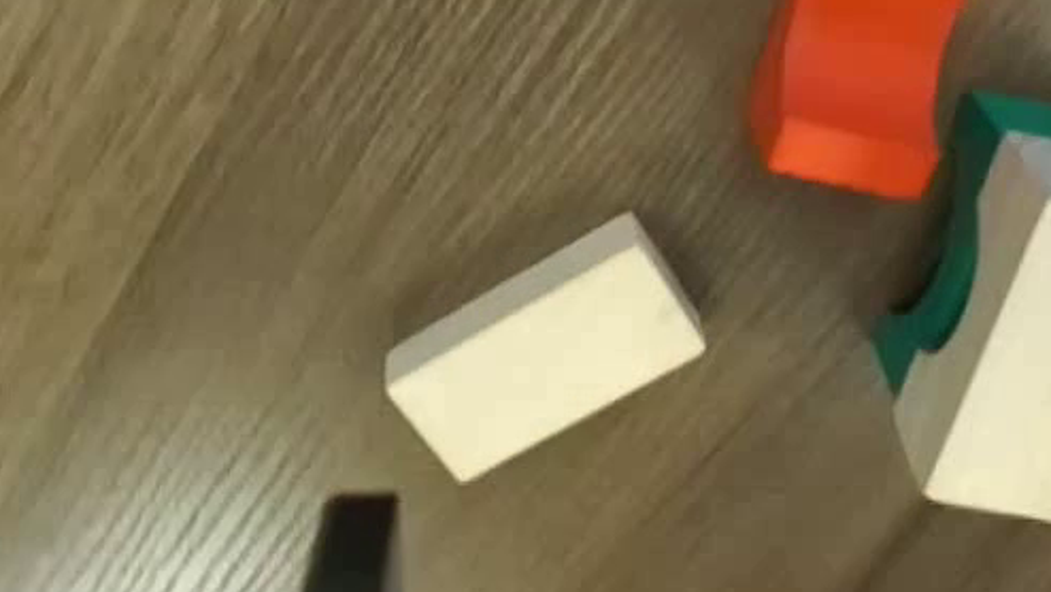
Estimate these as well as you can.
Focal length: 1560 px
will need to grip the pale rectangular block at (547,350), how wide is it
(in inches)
1.3
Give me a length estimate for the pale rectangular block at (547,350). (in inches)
2.4
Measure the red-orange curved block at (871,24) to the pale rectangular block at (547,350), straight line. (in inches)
3.5
